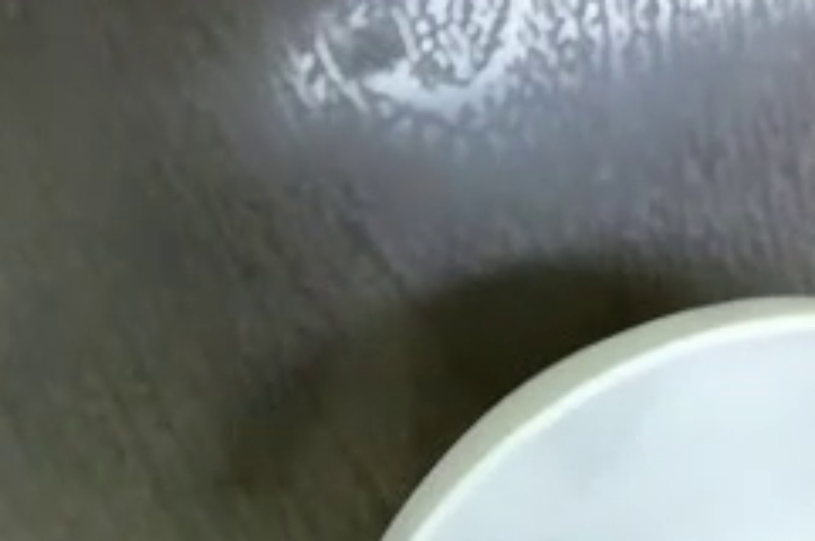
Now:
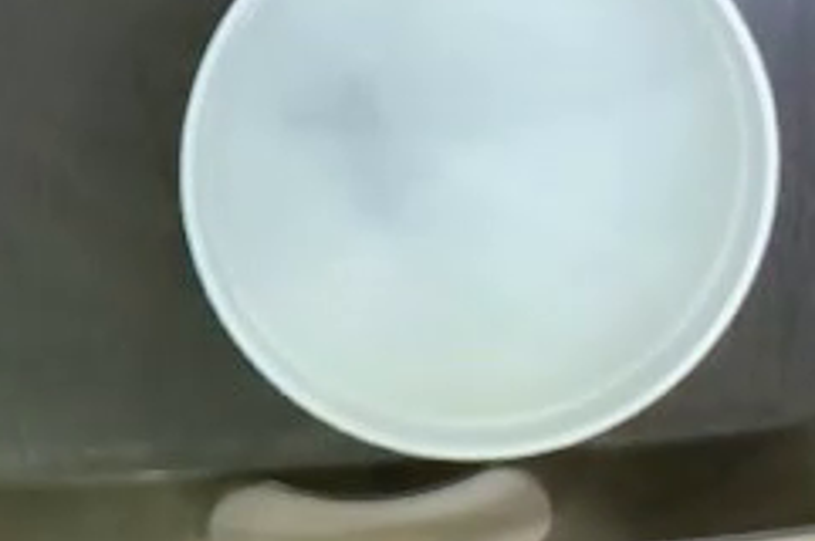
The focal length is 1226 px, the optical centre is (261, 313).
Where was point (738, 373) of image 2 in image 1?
out of view
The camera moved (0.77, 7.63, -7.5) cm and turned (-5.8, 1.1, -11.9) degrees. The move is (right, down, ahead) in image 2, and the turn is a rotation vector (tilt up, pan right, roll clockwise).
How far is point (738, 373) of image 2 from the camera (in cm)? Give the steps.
In image 1: out of view, so can't triangulate
Depth ~ 29.4 cm
